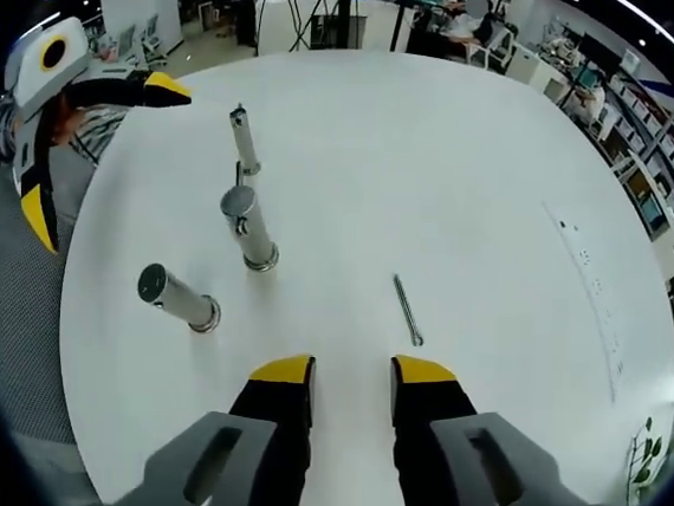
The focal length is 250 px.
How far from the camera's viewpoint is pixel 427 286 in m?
0.17

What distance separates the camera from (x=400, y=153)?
0.767ft

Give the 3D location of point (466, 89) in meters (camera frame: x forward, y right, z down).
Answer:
(0.352, 0.246, -0.310)

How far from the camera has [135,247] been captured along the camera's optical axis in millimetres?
167

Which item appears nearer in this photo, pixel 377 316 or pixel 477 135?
pixel 377 316

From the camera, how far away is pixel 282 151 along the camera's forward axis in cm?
22.3

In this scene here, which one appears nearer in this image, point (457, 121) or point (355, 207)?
point (355, 207)

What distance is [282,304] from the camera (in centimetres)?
15.9

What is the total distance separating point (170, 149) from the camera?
223 millimetres

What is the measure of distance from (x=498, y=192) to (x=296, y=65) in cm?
36.6

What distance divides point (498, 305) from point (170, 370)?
0.25 m

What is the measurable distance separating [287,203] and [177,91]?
13.5cm

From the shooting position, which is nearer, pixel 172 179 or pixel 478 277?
pixel 478 277

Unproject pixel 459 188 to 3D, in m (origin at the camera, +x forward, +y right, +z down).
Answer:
(0.219, 0.120, -0.063)

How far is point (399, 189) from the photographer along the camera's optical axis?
0.690 feet

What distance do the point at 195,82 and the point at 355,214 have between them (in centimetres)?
39.0

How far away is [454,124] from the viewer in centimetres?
27.6

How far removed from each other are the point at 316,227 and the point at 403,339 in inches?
4.02

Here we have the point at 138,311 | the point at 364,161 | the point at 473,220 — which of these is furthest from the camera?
the point at 364,161

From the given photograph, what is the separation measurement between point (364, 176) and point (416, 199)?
1.97 inches

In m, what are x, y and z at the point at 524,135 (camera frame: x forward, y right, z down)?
(0.302, 0.321, -0.200)

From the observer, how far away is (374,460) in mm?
115

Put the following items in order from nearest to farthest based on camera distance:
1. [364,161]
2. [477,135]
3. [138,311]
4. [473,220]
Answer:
[138,311]
[473,220]
[364,161]
[477,135]
